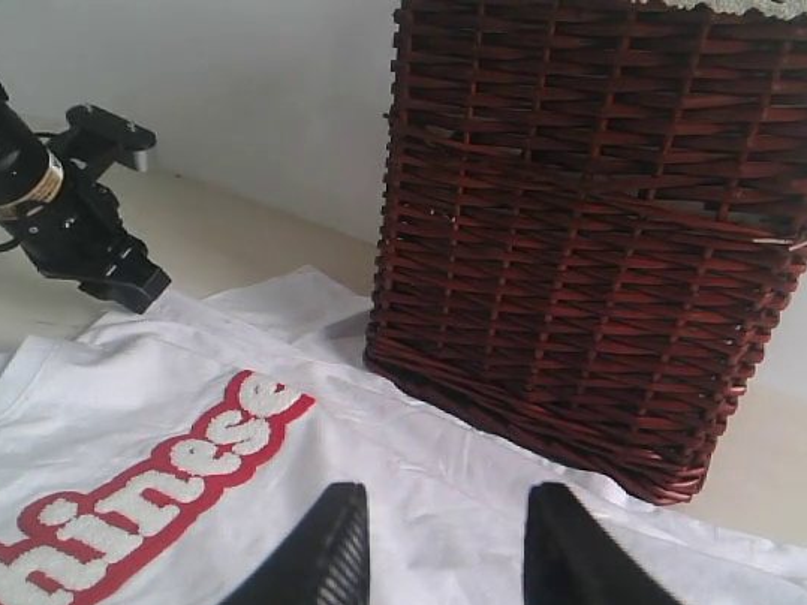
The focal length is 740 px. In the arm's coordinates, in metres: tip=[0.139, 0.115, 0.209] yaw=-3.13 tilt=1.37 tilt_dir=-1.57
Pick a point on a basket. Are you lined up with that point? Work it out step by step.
Basket: at (619, 175)
Where the gripper would land, going straight down: below the picture
Error right in the picture ≈ 0.108 m
Error up in the picture ≈ 0.324 m
Picture right, in the arm's axes = (cos(yaw), sin(yaw)) = (cos(-3.13), sin(-3.13)) = (-1.000, -0.012)
Picture up, in the arm's axes = (-sin(yaw), cos(yaw)) = (0.012, -1.000)
Move = error right · picture right + error up · picture up = 0.108 · (-1.000, -0.012) + 0.324 · (0.012, -1.000) = (-0.104, -0.325) m
Target = tip + move = (0.139, 0.115) + (-0.104, -0.325) = (0.035, -0.210) m
Length of the move = √((-0.104)² + (-0.325)²) = 0.341 m
Lined up (within 0.02 m)? 0.341 ≥ 0.02, so no
